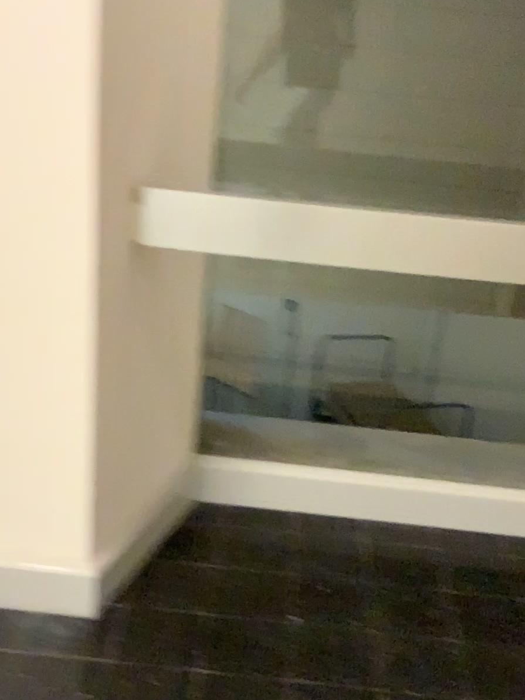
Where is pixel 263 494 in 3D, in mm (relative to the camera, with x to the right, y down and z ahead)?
(2, 412, 2623)

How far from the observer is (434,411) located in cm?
289

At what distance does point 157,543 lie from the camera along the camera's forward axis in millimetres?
2404

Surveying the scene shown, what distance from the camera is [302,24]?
2255 millimetres

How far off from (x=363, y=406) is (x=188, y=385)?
66 centimetres

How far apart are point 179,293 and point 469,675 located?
111 centimetres

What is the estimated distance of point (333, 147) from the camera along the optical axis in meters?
2.34

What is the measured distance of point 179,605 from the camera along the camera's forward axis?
2.21 m

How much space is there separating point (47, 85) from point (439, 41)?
0.97m

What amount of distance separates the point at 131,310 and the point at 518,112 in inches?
41.0

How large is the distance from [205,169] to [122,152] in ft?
1.44

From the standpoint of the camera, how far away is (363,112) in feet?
7.60

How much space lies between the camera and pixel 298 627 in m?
2.17

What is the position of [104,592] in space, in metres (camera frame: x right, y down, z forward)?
(-0.37, 0.57, 2.16)

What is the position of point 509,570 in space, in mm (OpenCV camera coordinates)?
(666, 592, 2476)

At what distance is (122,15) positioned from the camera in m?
1.79

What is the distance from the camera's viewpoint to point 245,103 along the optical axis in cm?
231

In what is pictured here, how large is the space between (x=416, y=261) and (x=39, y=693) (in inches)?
47.1
